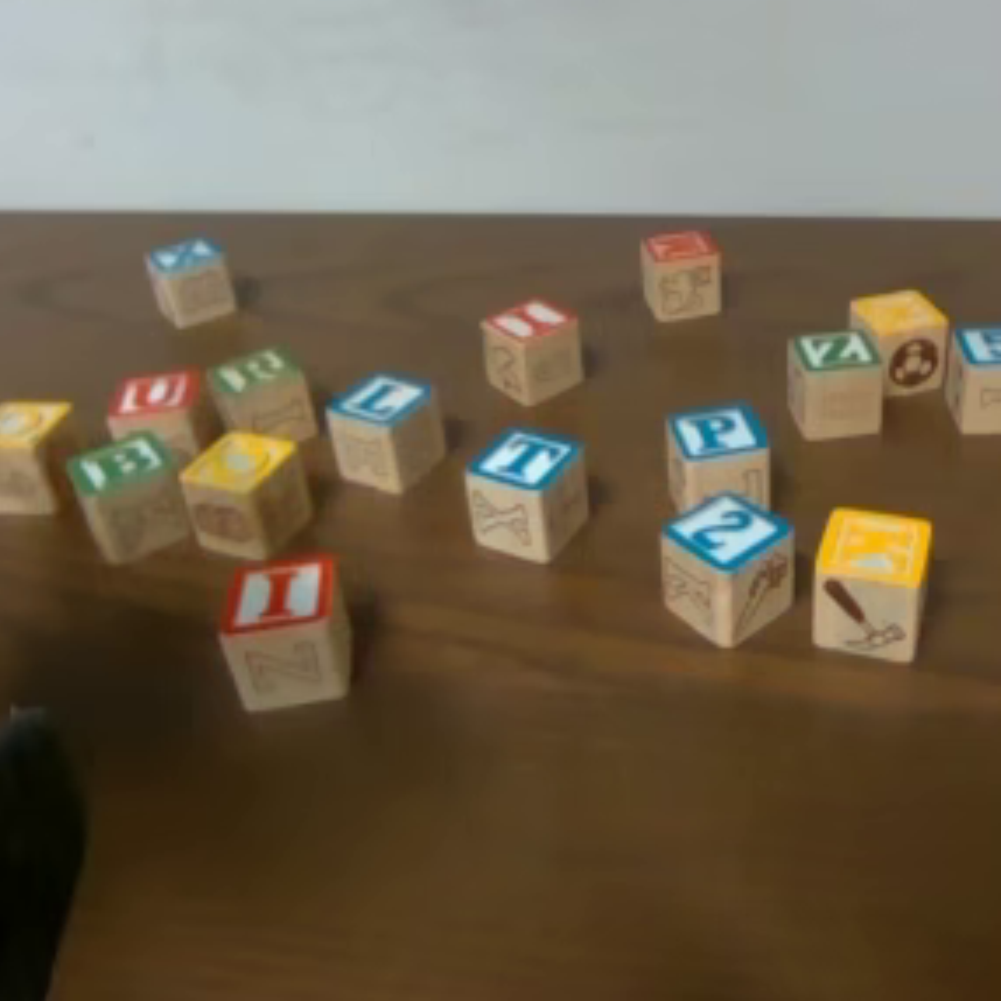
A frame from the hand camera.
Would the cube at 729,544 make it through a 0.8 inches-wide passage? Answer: No
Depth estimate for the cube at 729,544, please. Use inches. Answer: 13.1
